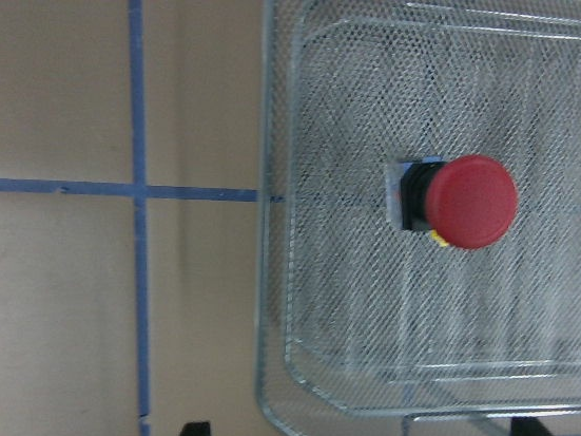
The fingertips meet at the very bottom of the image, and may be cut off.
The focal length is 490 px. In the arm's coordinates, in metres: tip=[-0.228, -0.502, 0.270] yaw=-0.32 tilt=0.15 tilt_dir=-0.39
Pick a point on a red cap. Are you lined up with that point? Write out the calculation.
Red cap: at (472, 197)
Spot straight below the gripper: (290, 284)
Offset right in the image ≈ 0.060 m
Offset up in the image ≈ 0.074 m
Image right, in the arm's axes = (cos(yaw), sin(yaw)) = (cos(-0.32), sin(-0.32)) = (0.949, -0.315)
Image up, in the arm's axes = (-sin(yaw), cos(yaw)) = (0.315, 0.949)
Move = offset right × image right + offset up × image up = 0.060 × (0.949, -0.315) + 0.074 × (0.315, 0.949) = (0.080, 0.051) m
Goal = tip + move = (-0.228, -0.502) + (0.080, 0.051) = (-0.148, -0.451) m
Distance to move = √(0.080² + 0.051²) = 0.095 m
Lined up (within 0.02 m)? 0.095 ≥ 0.02, so no
